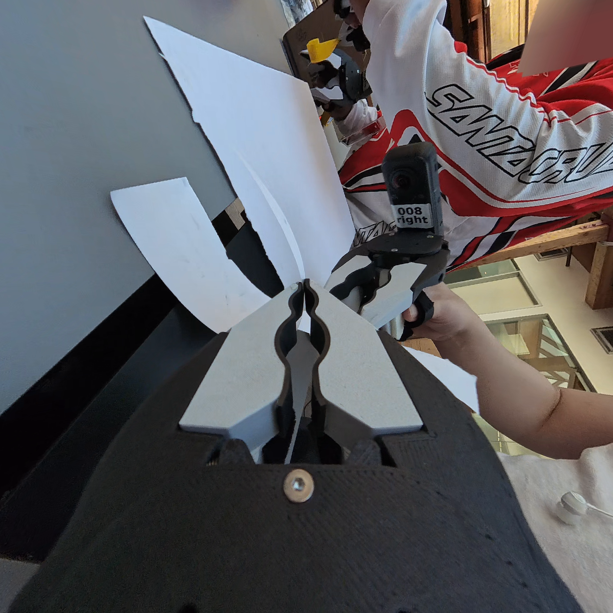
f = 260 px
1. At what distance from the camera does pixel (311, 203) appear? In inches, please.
Roughly 15 in from the viewpoint.
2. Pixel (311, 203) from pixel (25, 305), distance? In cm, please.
Around 33 cm, point to point.
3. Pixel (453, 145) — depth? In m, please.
The camera is 0.32 m from pixel (453, 145).
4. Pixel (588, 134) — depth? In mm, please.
About 271 mm from the camera.
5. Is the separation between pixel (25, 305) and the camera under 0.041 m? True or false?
False
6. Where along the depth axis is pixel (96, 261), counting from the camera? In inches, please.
Roughly 5 in.
